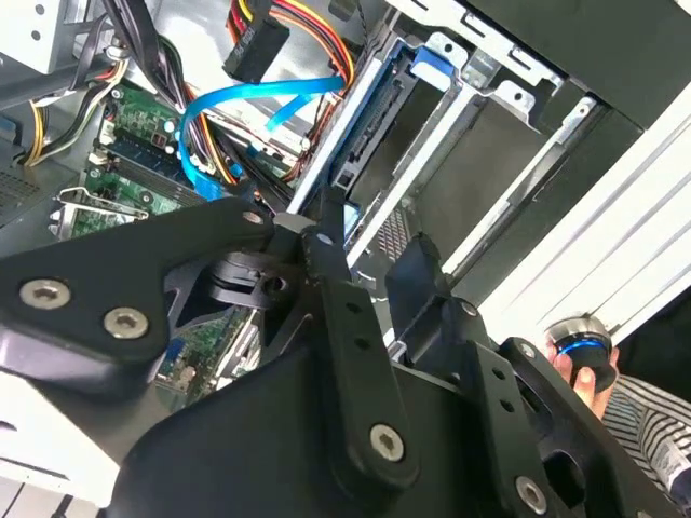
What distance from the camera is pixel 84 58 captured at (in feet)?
0.790

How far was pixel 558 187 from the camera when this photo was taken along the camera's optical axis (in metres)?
0.180

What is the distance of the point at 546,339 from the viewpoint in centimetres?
44.9

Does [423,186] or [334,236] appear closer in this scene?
[334,236]

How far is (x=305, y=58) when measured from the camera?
12.43 inches

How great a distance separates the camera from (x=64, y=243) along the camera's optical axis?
0.239ft

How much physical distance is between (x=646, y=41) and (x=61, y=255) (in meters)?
0.191

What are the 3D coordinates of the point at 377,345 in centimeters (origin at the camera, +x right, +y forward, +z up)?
(0.6, 8.2, -1.7)

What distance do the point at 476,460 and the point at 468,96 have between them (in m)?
0.152

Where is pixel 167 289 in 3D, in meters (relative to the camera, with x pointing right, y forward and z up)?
(-0.034, 0.082, -0.006)

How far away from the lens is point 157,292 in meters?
0.073

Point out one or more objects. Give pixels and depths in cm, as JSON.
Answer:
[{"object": "cage", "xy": [432, 130], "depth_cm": 19.0}]

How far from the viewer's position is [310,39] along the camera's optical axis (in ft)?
1.012

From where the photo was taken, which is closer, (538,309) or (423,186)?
(423,186)

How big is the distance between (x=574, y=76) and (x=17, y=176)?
0.373 metres

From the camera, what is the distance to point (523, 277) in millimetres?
418

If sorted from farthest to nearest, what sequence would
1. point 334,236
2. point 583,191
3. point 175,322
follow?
point 583,191 → point 334,236 → point 175,322

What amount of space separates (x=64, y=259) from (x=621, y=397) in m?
0.870
